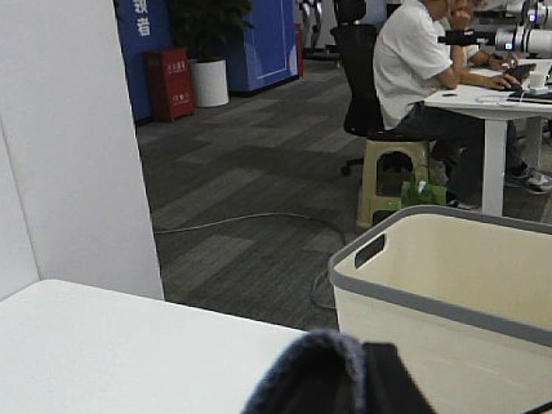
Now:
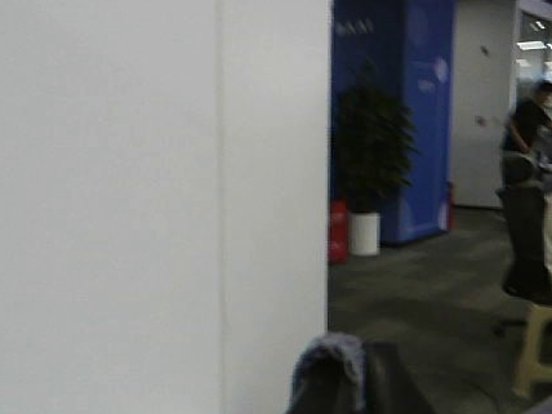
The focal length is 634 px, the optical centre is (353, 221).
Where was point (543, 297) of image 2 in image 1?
[376, 132]
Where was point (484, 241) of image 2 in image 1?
[334, 83]
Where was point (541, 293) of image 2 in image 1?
[374, 128]
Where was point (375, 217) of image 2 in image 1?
[221, 64]
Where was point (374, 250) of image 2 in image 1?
[223, 100]
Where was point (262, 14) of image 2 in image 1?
out of view
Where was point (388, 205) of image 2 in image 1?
[233, 51]
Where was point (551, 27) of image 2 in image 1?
out of view
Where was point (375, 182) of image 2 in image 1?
[216, 27]
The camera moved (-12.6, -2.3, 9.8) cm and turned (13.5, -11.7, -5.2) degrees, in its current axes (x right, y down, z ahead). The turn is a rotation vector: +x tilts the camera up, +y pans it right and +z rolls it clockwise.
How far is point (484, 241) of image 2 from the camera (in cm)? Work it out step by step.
In image 1: (334, 83)
Lens distortion: small
Without the rotation = (334, 83) rotated by (-13.5, 11.7, 5.2) degrees = (470, 239)
Shift in x = 470 − 484 = -14 px
Pixels from centre = 470 − 353 = 117 px
Depth = (focal length × move right − pixels from centre × move ahead) ÷ shift = (634 × (-12.6) − 117 × 9.8) ÷ (-14) = (-7988.4 − 1146.6) ÷ (-14) = -9135 ÷ (-14) = 652.5 cm
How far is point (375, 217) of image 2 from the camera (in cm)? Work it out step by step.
In image 1: (221, 64)
Lens distortion: small
Without the rotation = (221, 64) rotated by (-13.5, 11.7, 5.2) degrees = (362, 213)
Shift in x = 362 − 375 = -13 px
Pixels from centre = 362 − 353 = 9 px
Depth = (focal length × move right − pixels from centre × move ahead) ÷ shift = (634 × (-12.6) − 9 × 9.8) ÷ (-13) = (-7988.4 − 88.2) ÷ (-13) = -8076.6 ÷ (-13) = 621.3 cm
